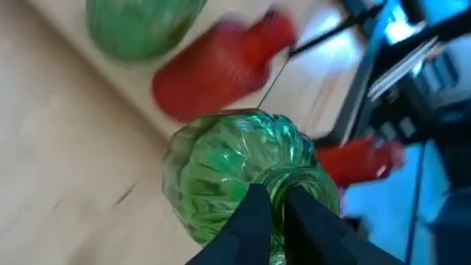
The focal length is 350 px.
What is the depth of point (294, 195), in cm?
9.6
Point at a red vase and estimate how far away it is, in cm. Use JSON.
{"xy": [217, 71], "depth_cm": 25.8}
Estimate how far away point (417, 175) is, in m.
2.727
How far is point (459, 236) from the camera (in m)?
2.512
